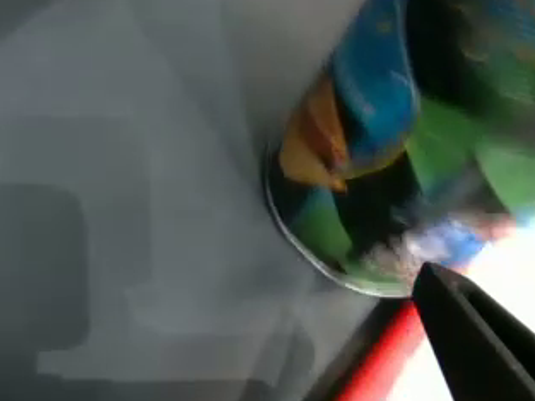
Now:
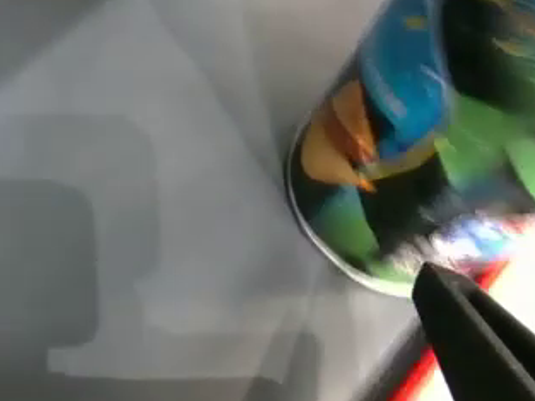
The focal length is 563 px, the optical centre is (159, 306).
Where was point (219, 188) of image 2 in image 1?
[202, 188]
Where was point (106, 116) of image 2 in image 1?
[91, 120]
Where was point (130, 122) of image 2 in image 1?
[114, 124]
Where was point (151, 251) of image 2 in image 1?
[137, 251]
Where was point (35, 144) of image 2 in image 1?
[20, 148]
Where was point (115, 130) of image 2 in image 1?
[99, 133]
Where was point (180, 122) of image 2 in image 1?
[163, 124]
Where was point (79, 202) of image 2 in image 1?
[65, 204]
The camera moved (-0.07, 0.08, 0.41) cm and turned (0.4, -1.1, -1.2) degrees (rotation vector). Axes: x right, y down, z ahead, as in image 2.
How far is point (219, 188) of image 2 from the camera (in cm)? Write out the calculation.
In image 1: (202, 188)
Lens distortion: small
Without the rotation = (202, 188) rotated by (-0.4, 1.1, 1.2) degrees = (215, 193)
Shift in y = 193 − 188 = 5 px, too small to triangulate
Depth ≈ 16.8 cm
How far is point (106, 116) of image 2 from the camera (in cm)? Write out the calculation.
In image 1: (91, 120)
Lens distortion: small
Without the rotation = (91, 120) rotated by (-0.4, 1.1, 1.2) degrees = (106, 123)
Shift in y = 123 − 116 = 7 px, too small to triangulate
Depth ≈ 17.1 cm
